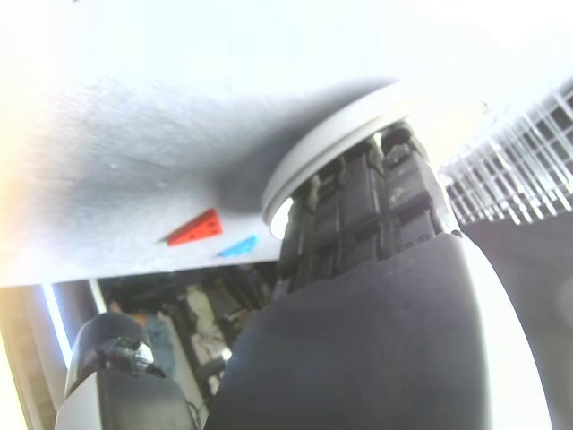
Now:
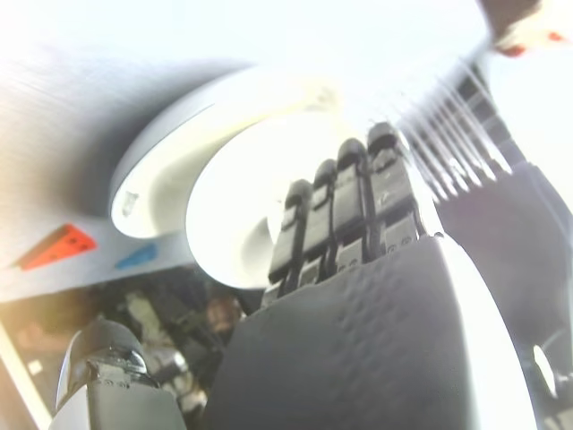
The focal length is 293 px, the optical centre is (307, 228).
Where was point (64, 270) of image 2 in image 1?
[187, 252]
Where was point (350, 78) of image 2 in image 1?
[474, 91]
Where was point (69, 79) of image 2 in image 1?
[281, 78]
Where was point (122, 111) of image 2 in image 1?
[299, 111]
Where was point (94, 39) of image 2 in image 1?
[315, 45]
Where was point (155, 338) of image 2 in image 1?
[208, 331]
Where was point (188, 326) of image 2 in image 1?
[238, 323]
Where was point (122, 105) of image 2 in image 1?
[302, 105]
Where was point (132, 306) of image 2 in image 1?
[191, 298]
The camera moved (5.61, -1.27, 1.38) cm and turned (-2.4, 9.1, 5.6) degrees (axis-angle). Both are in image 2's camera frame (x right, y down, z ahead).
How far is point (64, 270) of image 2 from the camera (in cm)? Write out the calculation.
Same point in image 1: (187, 252)
Lens distortion: small
With the camera's turn undone = (187, 252) rotated by (2.4, -9.1, -5.6) degrees = (132, 256)
Shift in x = 132 - 64 = 68 px
Pixels from centre = 132 - 307 = -175 px
Depth = (focal length * move right - pixels from centre * move ahead) / shift = (293 * 5.61 - (-175) * 1.38) / 68 = (1643.73 - (-241.5)) / 68 = 1885.23 / 68 = 27.7 cm
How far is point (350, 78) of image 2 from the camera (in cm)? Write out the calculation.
Same point in image 1: (474, 91)
Lens distortion: small
With the camera's turn undone = (474, 91) rotated by (2.4, -9.1, -5.6) degrees = (406, 73)
Shift in x = 406 - 350 = 56 px
Pixels from centre = 406 - 307 = 99 px
Depth = (focal length * move right - pixels from centre * move ahead) / shift = (293 * 5.61 - 99 * 1.38) / 56 = (1643.73 - 136.62) / 56 = 1507.11 / 56 = 26.9 cm
